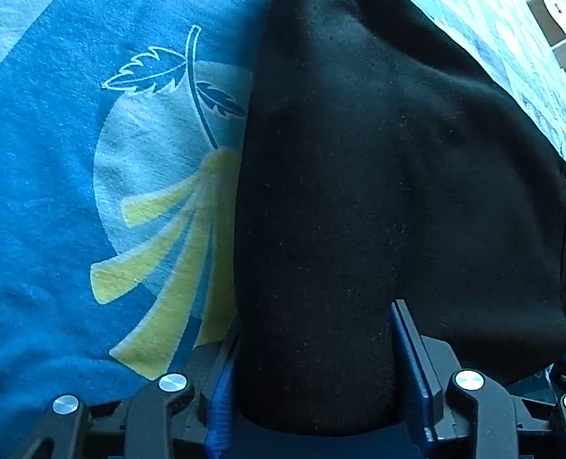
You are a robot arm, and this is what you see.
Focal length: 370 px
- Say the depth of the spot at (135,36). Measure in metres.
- About 0.134 metres.
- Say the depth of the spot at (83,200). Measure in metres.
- About 0.107 metres.
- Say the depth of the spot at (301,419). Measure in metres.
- About 0.082 metres.
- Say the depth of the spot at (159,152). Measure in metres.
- About 0.126 metres.
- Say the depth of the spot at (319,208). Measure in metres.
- About 0.100 metres.
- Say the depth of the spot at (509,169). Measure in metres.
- About 0.185 metres.
